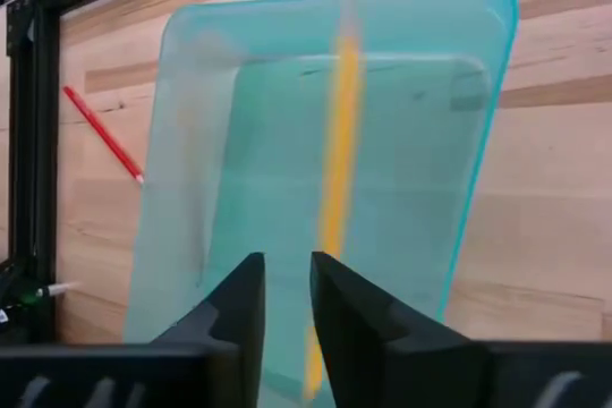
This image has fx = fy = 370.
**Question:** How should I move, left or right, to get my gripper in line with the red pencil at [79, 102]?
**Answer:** My answer: left.

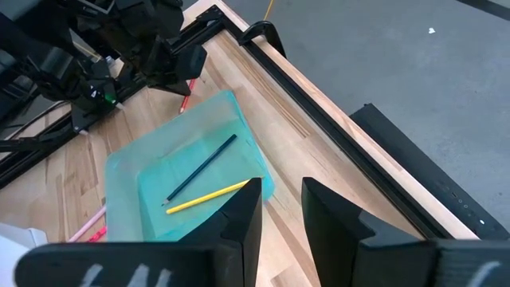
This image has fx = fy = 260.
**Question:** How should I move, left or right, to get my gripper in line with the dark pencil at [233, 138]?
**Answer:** My answer: left.

